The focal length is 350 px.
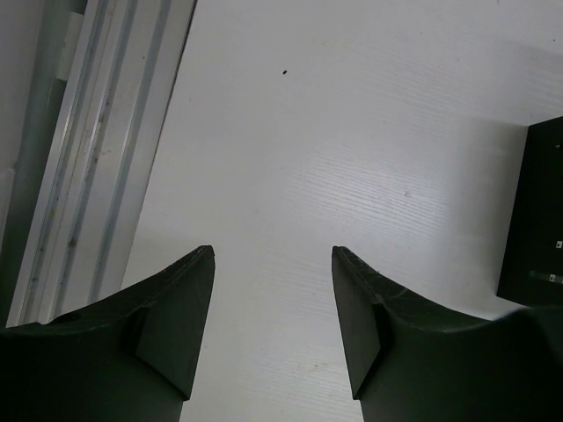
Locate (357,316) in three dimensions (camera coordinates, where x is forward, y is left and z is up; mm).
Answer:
(98, -21, -29)

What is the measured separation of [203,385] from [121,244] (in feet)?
0.509

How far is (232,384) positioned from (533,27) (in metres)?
0.485

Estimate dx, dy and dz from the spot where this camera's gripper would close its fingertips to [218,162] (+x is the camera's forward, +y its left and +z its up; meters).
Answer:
(0.175, 0.056, 0.067)

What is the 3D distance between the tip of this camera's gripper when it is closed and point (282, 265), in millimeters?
188

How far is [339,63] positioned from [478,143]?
0.556 ft

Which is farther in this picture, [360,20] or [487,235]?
[487,235]

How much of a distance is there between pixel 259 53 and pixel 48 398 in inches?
13.09

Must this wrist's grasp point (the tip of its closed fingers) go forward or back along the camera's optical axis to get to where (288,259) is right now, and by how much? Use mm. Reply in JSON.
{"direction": "forward", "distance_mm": 186}

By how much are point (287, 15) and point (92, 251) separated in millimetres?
294

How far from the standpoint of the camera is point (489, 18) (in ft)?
1.181

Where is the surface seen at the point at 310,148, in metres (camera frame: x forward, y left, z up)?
(0.336, -0.025, 0.066)

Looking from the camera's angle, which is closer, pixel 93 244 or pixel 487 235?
pixel 93 244

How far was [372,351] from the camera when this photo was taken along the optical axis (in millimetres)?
82

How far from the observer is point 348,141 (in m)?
0.342

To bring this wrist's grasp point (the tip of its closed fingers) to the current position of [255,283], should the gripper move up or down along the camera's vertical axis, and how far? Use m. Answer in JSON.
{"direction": "down", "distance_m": 0.049}

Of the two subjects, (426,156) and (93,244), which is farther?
(426,156)

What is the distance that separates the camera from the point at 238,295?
0.329m

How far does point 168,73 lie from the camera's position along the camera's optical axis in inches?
13.03

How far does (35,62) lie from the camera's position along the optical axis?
35.4cm

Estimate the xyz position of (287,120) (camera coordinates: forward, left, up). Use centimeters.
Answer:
(33.3, -0.3, 9.3)

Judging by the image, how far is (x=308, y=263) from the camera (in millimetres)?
338

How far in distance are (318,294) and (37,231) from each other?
11.04 inches

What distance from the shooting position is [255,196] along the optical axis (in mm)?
330

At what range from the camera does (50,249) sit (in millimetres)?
327
